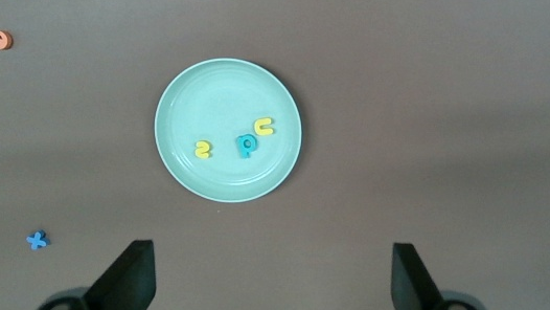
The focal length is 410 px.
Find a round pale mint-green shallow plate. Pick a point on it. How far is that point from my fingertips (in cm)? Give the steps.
Where the fingertips would meet: pixel (277, 251), depth ~ 16.4 cm
Round pale mint-green shallow plate: pixel (213, 103), depth ~ 55.5 cm
Forward = object depth - fingertip depth = 55.5 - 16.4 = 39.1 cm
Right of the fingertips ~ -11.2 cm
Down from the fingertips ~ -6.1 cm
Distance = sqrt(forward**2 + right**2 + down**2) = sqrt(39.1**2 + (-11.2)**2 + (-6.1)**2) = 41.1 cm
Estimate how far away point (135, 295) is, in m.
0.13
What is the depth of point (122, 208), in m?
0.59
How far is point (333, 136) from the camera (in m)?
0.56
